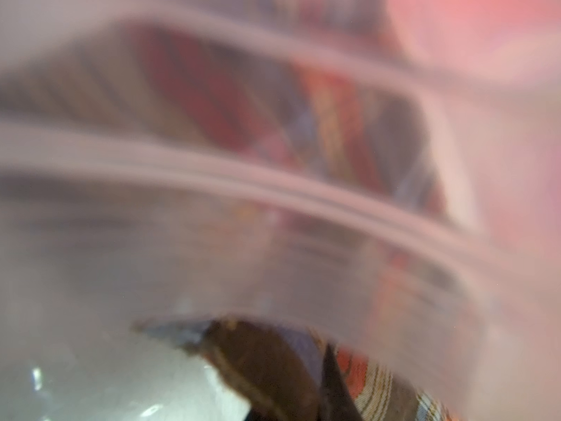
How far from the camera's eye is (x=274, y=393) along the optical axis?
0.210 feet

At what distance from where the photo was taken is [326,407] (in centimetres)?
5.8

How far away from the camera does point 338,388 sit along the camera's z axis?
0.208 ft

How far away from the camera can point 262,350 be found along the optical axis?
3.09 inches
